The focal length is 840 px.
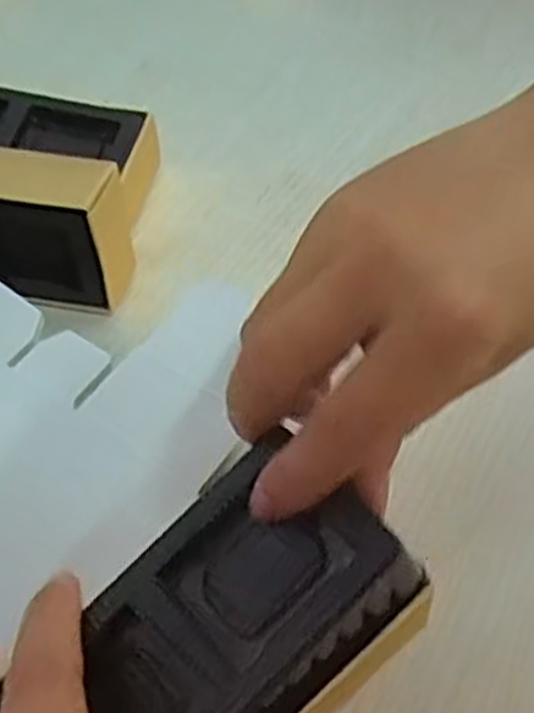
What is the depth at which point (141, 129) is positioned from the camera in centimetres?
38.3

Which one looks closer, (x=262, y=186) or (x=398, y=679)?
(x=398, y=679)

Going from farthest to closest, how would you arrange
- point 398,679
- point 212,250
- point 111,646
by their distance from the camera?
point 212,250
point 398,679
point 111,646

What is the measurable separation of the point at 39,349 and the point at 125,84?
0.202m

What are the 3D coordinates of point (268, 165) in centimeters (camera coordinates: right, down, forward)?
(0.1, -9.2, 40.4)

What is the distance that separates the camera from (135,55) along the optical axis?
1.489 feet

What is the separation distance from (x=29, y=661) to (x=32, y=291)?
0.190m

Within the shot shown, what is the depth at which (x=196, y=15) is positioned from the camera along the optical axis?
47.1 centimetres

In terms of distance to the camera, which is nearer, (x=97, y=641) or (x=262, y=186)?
(x=97, y=641)

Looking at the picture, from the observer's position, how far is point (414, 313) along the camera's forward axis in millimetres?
176

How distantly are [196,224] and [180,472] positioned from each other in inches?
5.70

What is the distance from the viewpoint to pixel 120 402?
11.62 inches

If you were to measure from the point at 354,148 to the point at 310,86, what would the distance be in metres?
0.054

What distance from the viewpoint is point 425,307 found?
0.577ft

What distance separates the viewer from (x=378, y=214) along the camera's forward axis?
0.621ft

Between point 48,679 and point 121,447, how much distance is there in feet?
0.331

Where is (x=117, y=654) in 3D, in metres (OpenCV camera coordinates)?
(-0.035, 0.071, 0.209)

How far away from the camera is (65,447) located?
28.6 cm

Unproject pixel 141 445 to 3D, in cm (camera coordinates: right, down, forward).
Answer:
(-4.1, 2.9, 28.6)

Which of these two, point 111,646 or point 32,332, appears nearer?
point 111,646

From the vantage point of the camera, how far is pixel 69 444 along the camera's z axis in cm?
28.6

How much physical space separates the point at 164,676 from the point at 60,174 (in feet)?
0.654

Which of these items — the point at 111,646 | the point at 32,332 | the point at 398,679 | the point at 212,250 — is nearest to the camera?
the point at 111,646
